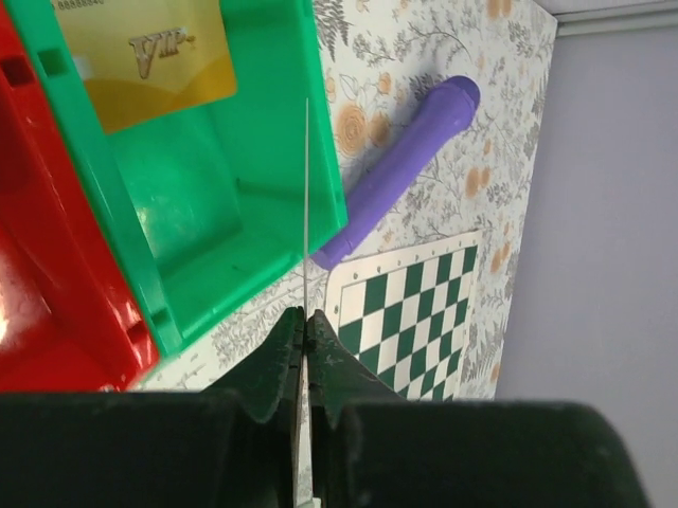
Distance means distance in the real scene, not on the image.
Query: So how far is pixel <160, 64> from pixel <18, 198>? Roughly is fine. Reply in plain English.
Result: Estimated: 85 mm.
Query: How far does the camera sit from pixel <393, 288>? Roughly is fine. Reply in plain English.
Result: The depth is 464 mm.
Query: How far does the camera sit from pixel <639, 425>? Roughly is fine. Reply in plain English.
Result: It's about 753 mm away.
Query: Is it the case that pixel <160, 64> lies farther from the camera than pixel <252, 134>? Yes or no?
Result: no
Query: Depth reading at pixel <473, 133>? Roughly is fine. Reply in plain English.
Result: 544 mm or so.
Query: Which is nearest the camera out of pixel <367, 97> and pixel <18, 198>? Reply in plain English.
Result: Pixel <18, 198> is closer.
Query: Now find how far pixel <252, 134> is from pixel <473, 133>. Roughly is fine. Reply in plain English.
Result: About 373 mm.
